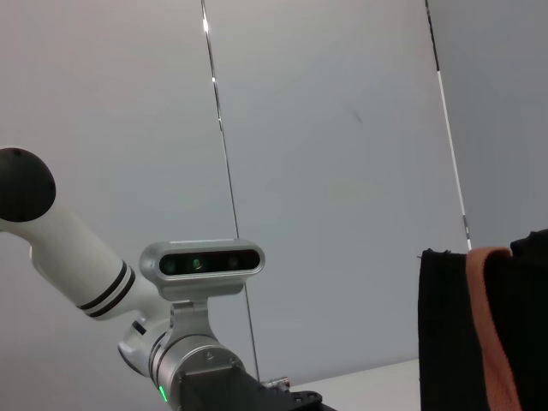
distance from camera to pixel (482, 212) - 87.7 centimetres
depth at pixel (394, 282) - 89.1 centimetres
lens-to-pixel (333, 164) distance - 88.7 centimetres
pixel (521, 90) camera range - 75.7 centimetres
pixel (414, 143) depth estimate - 92.0 centimetres
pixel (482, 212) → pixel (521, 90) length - 21.5 centimetres
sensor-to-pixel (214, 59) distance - 86.1 centimetres
